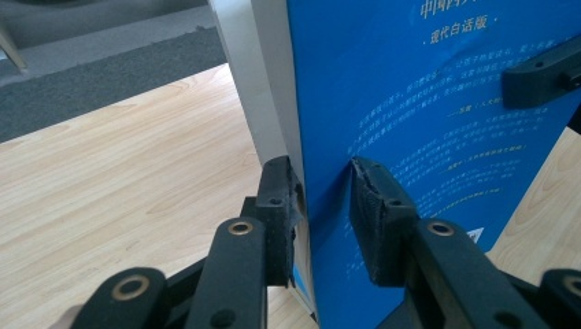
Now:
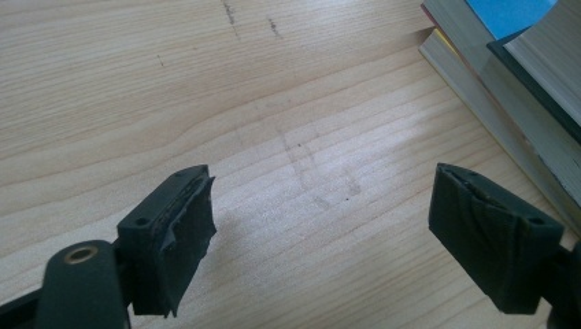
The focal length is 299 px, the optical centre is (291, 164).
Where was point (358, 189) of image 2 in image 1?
out of view
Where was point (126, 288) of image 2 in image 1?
on the gripper
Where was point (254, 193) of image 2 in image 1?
out of view
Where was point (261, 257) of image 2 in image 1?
out of view
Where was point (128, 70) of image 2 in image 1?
out of view
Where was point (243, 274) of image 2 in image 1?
out of view
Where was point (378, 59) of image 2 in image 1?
[268, 304]
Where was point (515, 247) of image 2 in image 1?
on the gripper
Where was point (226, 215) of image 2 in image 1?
out of view
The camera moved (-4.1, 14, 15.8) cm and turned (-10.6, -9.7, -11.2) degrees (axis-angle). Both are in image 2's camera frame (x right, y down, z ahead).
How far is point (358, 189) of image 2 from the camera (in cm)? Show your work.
In image 1: out of view, so can't triangulate
Depth by eye ~ 13.5 cm
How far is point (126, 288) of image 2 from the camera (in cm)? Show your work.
In image 1: it moves with the camera, so can't triangulate
Depth by eye ~ 6.3 cm
